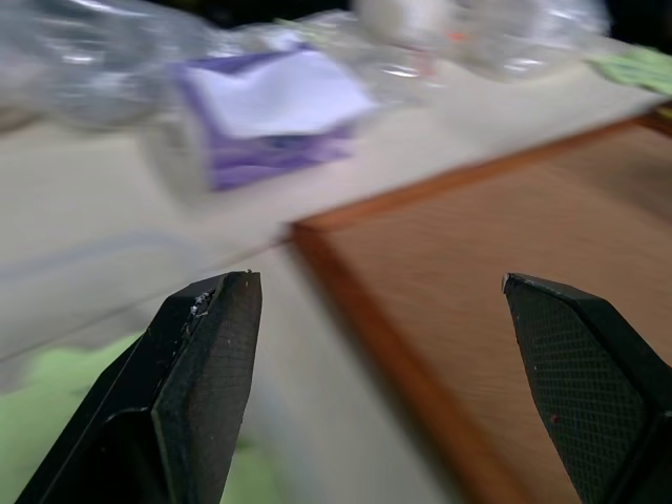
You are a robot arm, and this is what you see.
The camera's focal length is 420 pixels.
I'd like the distance from the camera to the spot at (342,392). I need it in metres.

Maybe 0.198m.

What depth does the camera see the spot at (384,340) at? I need it in metres.

Depth: 0.208m.

closest to cam between the spot at (444,443) and the spot at (573,50)?

It's the spot at (444,443).

